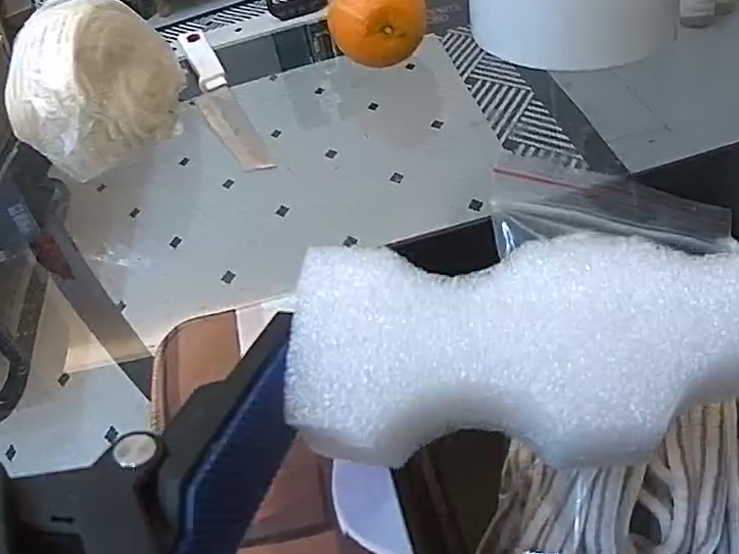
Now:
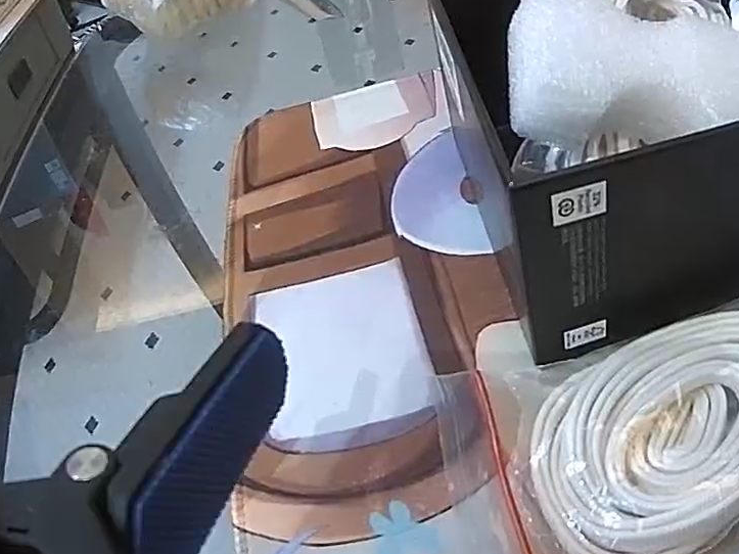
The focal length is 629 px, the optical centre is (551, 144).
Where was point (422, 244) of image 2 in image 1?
[370, 547]
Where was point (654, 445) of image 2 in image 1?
out of view
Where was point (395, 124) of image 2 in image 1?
hidden
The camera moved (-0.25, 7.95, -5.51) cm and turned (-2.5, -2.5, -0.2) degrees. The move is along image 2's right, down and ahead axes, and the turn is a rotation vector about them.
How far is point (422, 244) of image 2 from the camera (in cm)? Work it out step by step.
In image 1: (370, 547)
Lens distortion: too large to triangulate
Depth ≈ 22.0 cm
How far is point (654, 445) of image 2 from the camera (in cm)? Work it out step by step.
In image 1: out of view, so can't triangulate
Depth ≈ 13.7 cm
